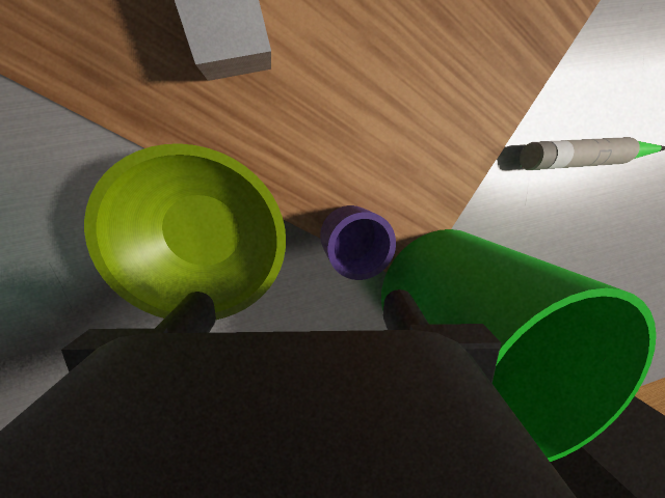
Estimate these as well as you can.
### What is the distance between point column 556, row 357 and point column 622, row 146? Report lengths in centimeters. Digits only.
13

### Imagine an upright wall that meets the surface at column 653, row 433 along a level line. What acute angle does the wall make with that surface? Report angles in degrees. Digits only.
0

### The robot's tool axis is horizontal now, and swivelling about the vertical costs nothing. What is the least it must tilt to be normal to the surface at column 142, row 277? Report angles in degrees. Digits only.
43

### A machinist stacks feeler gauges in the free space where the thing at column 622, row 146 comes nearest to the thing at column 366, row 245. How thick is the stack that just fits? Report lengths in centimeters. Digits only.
9

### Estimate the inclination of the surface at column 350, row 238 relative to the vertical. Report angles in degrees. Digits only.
90

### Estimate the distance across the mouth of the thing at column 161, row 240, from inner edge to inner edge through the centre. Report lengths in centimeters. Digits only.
7

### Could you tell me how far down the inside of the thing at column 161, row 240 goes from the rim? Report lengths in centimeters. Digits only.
2

